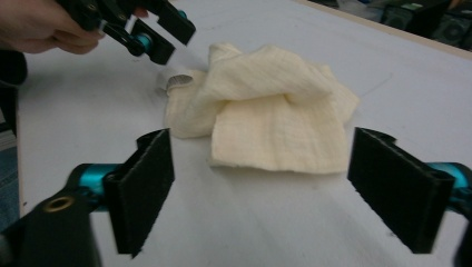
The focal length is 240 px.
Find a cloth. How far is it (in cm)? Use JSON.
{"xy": [273, 111], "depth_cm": 20.2}
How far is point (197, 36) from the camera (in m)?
0.399
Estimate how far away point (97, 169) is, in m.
0.073
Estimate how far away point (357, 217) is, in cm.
16.8
